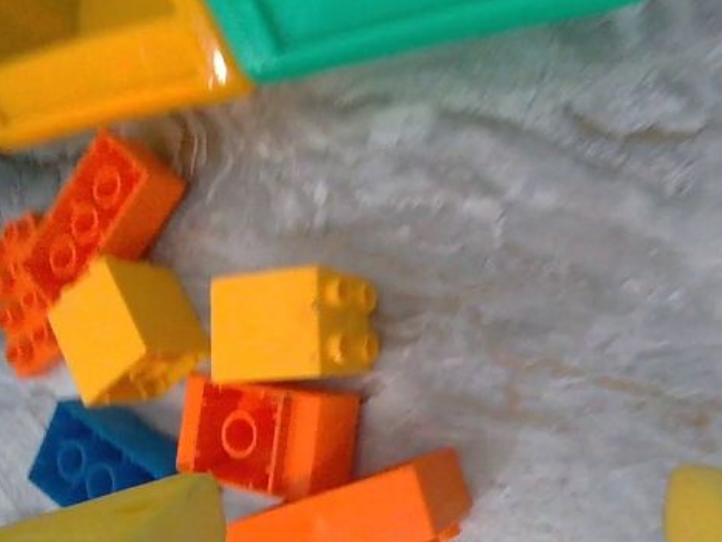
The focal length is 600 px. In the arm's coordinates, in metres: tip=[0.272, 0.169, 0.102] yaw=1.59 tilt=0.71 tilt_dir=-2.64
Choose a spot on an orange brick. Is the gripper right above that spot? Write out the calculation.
Orange brick: at (409, 508)
Spot straight below the gripper: (556, 442)
Error right in the image ≈ -0.032 m
Error up in the image ≈ -0.014 m
Image right, in the arm's axes = (cos(yaw), sin(yaw)) = (cos(1.59), sin(1.59)) = (-0.019, 1.000)
Image up, in the arm's axes = (-sin(yaw), cos(yaw)) = (-1.000, -0.019)
Move = error right × image right + error up × image up = -0.032 × (-0.019, 1.000) + (-0.014) × (-1.000, -0.019) = (0.015, -0.032) m
Goal = tip + move = (0.272, 0.169) + (0.015, -0.032) = (0.287, 0.137) m
Distance to move = √(0.015² + (-0.032)²) = 0.035 m
Lined up (within 0.02 m)? 0.035 ≥ 0.02, so no
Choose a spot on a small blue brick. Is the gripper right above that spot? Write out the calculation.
Small blue brick: at (97, 451)
Spot straight below the gripper: (556, 442)
Error right in the image ≈ -0.154 m
Error up in the image ≈ -0.005 m
Image right, in the arm's axes = (cos(yaw), sin(yaw)) = (cos(1.59), sin(1.59)) = (-0.019, 1.000)
Image up, in the arm's axes = (-sin(yaw), cos(yaw)) = (-1.000, -0.019)
Move = error right × image right + error up × image up = -0.154 × (-0.019, 1.000) + (-0.005) × (-1.000, -0.019) = (0.008, -0.154) m
Goal = tip + move = (0.272, 0.169) + (0.008, -0.154) = (0.280, 0.015) m
Distance to move = √(0.008² + (-0.154)²) = 0.154 m
Lined up (within 0.02 m)? 0.154 ≥ 0.02, so no
